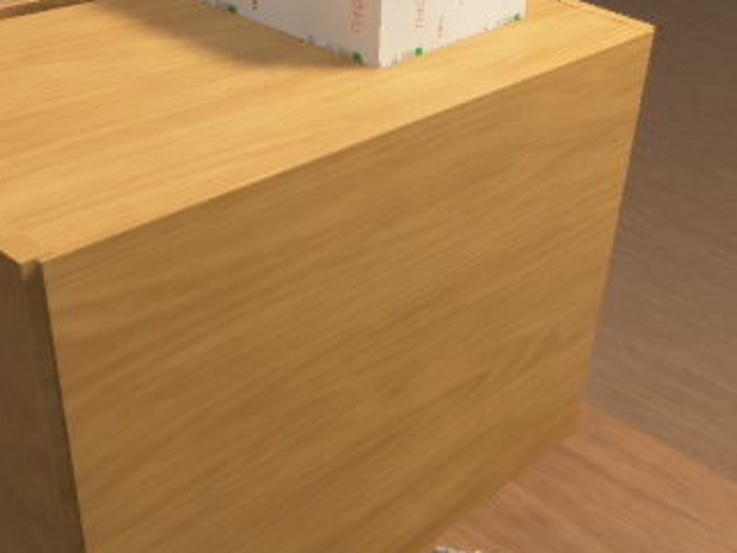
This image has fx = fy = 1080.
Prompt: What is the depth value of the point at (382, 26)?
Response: 62.2 centimetres

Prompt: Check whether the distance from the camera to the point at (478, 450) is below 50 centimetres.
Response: No

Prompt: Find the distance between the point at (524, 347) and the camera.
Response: 77.7 centimetres

